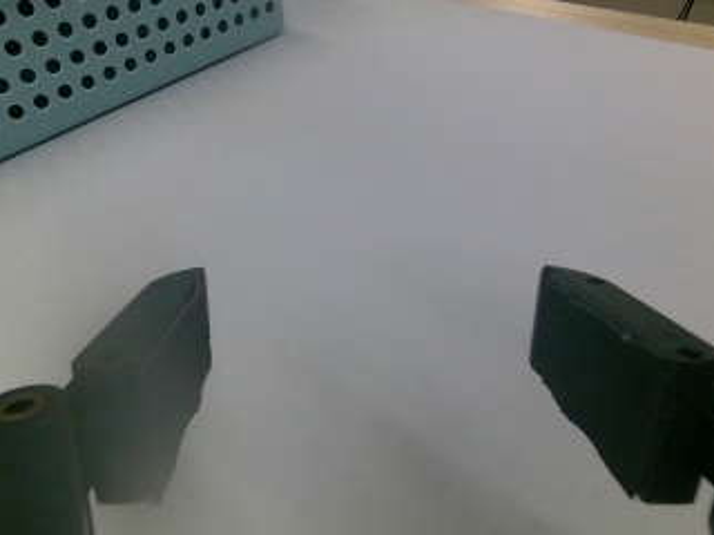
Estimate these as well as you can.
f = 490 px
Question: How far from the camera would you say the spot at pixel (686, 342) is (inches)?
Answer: 2.9 in

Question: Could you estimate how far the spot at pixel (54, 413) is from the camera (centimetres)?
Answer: 5.9 cm

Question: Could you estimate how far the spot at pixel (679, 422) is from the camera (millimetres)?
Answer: 70 mm

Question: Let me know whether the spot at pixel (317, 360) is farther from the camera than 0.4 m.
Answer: No

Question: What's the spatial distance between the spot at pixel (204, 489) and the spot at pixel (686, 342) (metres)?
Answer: 0.125 m

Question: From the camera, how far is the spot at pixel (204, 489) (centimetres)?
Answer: 13.9 cm

